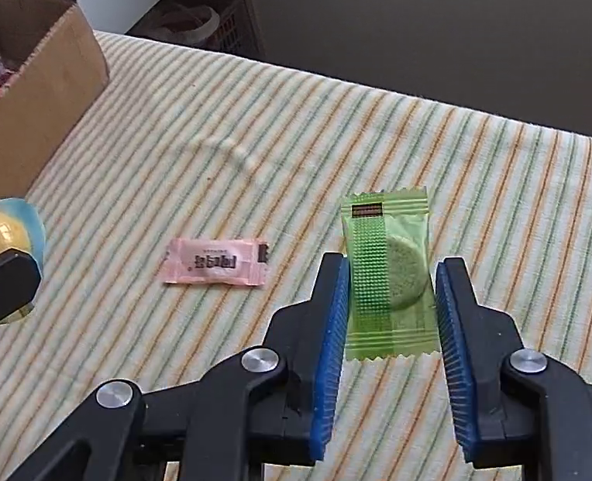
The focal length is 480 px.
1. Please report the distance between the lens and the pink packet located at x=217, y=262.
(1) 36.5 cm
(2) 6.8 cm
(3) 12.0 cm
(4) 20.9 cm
(4) 20.9 cm
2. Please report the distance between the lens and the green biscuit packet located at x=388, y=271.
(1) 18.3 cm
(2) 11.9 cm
(2) 11.9 cm
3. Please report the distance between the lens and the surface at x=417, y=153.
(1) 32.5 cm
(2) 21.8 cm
(2) 21.8 cm
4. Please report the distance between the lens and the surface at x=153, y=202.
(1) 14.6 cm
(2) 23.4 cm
(2) 23.4 cm
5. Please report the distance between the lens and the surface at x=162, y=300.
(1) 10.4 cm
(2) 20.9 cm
(2) 20.9 cm
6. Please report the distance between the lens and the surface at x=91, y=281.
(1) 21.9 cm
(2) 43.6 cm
(1) 21.9 cm
